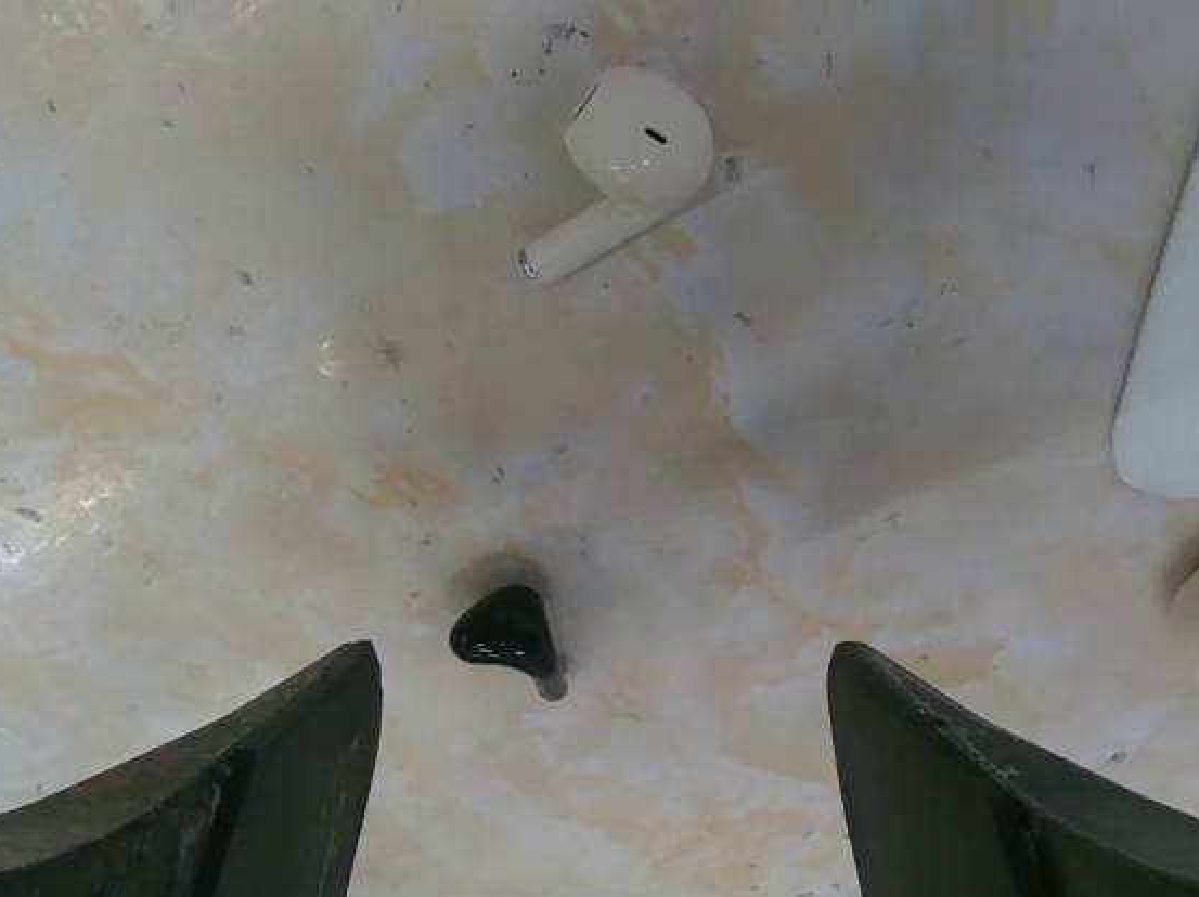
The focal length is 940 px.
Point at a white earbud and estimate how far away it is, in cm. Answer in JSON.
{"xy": [638, 135], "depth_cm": 11.0}
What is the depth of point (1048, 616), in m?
0.183
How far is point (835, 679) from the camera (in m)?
0.142
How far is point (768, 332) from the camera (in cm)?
14.1
